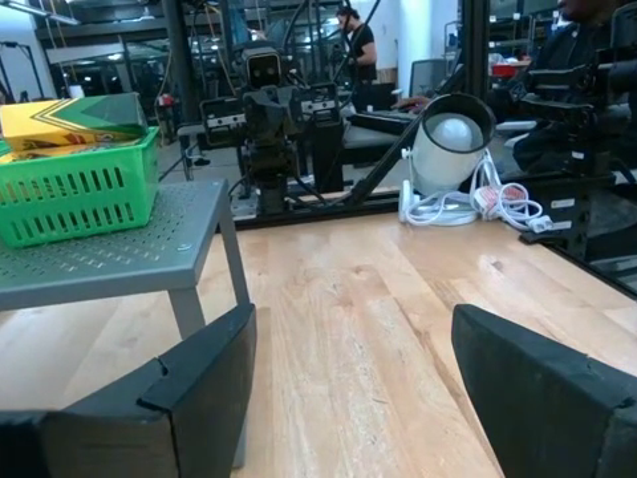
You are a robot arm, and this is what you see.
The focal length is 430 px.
Relative to the camera, the spot at (x=360, y=323) sits at a depth of 446 millimetres.
Taking the spot at (x=280, y=418) as the reference, the spot at (x=337, y=225) is farther away by 400 millimetres.
The spot at (x=219, y=266) appears at a camera distance of 617 millimetres.
As for the spot at (x=328, y=197) and the spot at (x=341, y=332), the farther away is the spot at (x=328, y=197).
The distance between the camera and the spot at (x=567, y=106) comes out to 837 millimetres.
